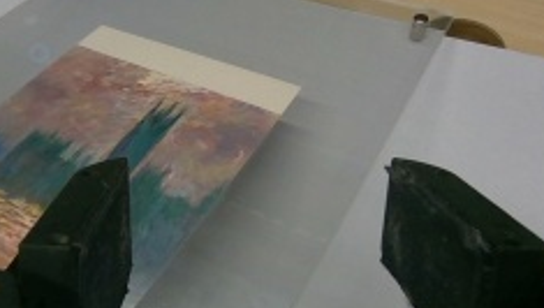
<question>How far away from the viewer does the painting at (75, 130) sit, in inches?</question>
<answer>~9.0 in.</answer>
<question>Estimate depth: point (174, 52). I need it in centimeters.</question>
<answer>~26.9 cm.</answer>
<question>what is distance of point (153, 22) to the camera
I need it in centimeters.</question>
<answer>~32.2 cm.</answer>
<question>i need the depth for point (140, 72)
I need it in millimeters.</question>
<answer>~257 mm.</answer>
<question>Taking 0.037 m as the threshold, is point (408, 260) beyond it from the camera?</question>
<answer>Yep.</answer>
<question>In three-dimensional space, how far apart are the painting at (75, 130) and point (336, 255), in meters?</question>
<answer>~0.133 m.</answer>
